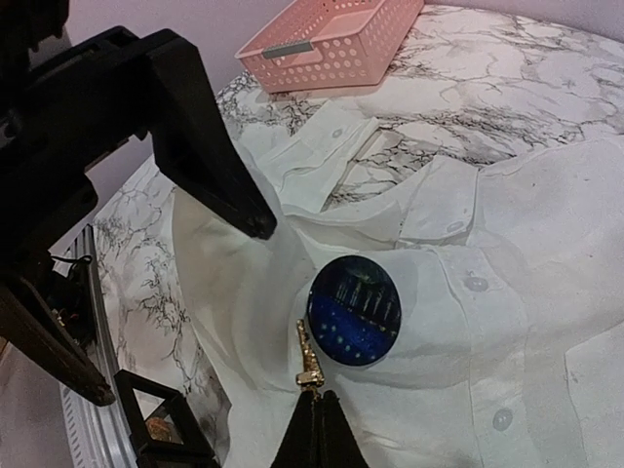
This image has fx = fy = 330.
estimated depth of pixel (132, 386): 19.8 cm
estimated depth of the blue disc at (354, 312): 12.3 cm
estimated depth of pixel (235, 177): 11.0 cm
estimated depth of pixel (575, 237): 18.4 cm
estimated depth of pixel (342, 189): 31.0 cm
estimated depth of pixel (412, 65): 37.5 cm
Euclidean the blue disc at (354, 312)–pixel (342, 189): 20.1 cm
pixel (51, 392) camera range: 36.6 cm
